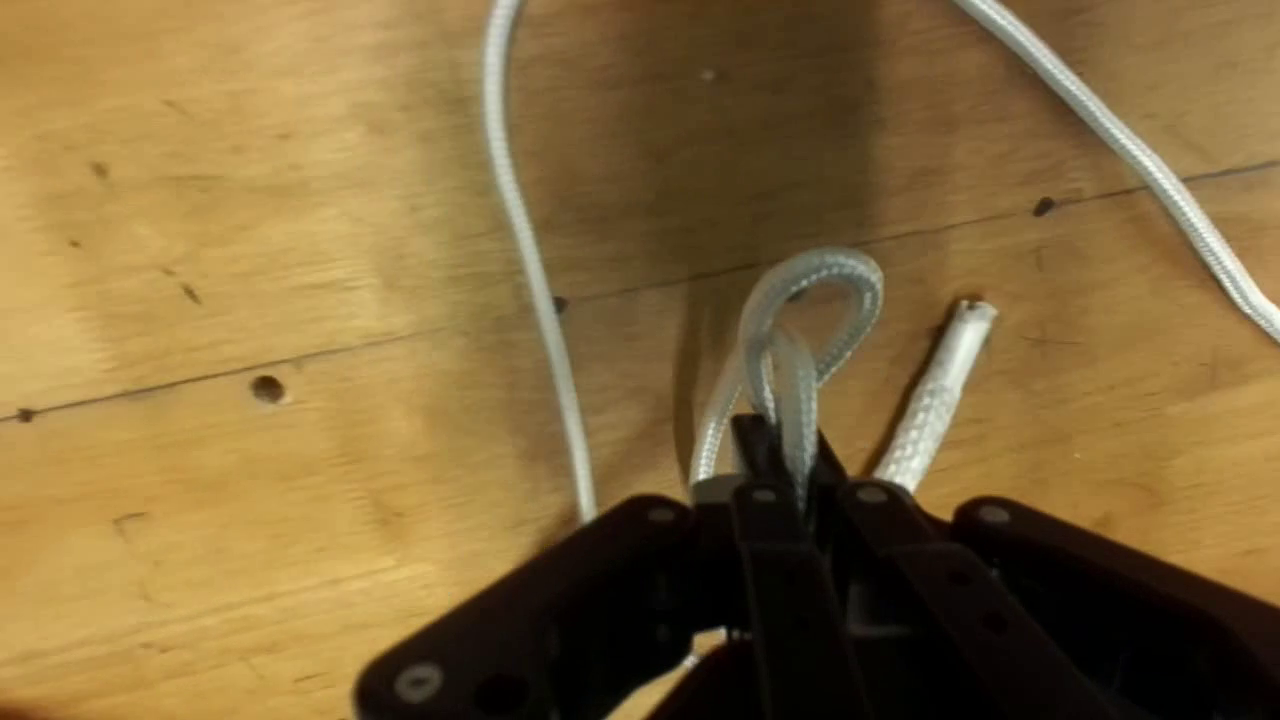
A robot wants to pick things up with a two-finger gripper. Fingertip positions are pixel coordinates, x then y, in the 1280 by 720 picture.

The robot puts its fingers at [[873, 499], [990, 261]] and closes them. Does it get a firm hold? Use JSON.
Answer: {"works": true}

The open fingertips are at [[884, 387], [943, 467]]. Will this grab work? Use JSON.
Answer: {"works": false, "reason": "slips"}

